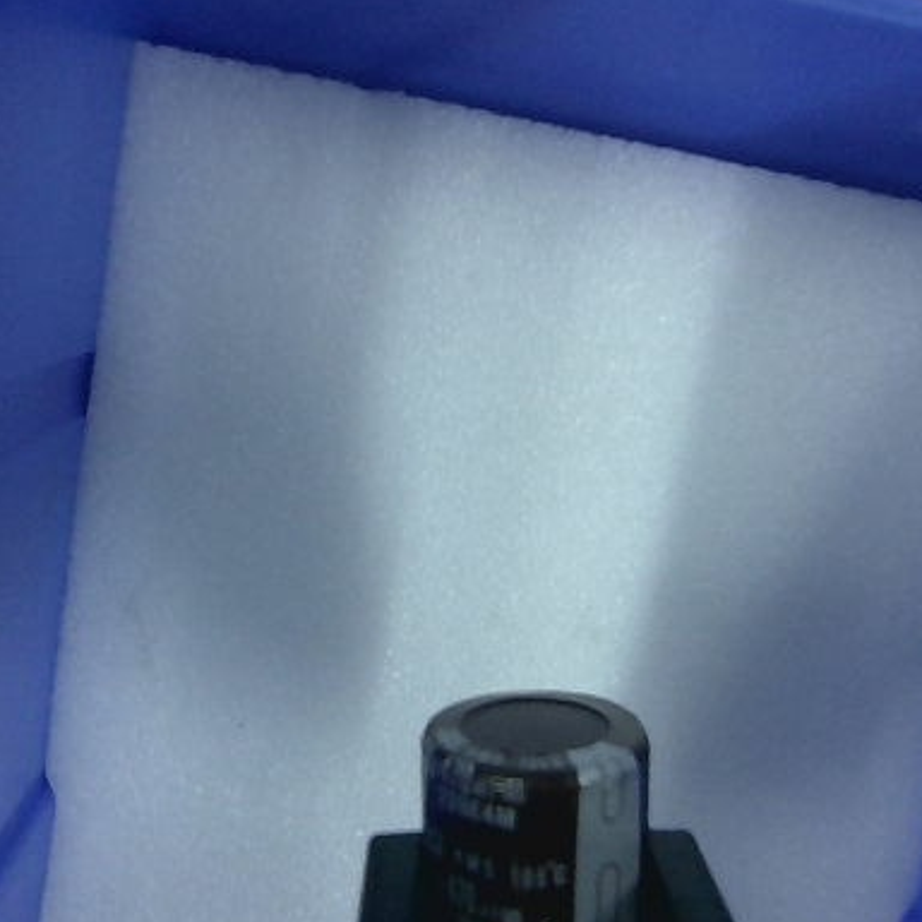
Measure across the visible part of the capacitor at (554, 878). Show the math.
Physical span ≈ 2.8 cm
Edges: (426, 878), (637, 878)
Apparent span = 637 - 426 = 211 px
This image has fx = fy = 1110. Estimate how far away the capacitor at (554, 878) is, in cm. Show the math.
Distance from the camera = focal length · physical span / apparent span = 1110 · 2.8 / 211 = 14.7 cm
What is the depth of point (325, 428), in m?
0.241
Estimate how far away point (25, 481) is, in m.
0.205
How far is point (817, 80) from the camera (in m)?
0.210
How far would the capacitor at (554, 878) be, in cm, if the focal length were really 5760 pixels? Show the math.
Distance from the camera = focal length · physical span / apparent span = 5760 · 2.8 / 211 = 76.4 cm
